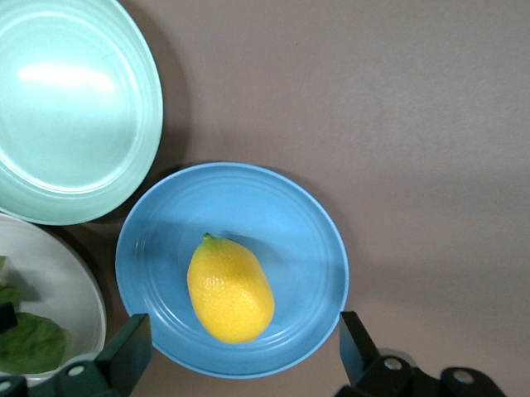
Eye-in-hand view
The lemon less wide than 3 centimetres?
No.
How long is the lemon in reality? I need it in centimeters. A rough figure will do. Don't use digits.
Nine centimetres.
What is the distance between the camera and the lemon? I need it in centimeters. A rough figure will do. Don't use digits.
Twenty-three centimetres.
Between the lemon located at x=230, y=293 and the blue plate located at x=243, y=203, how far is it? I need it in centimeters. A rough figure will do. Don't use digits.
Seven centimetres.
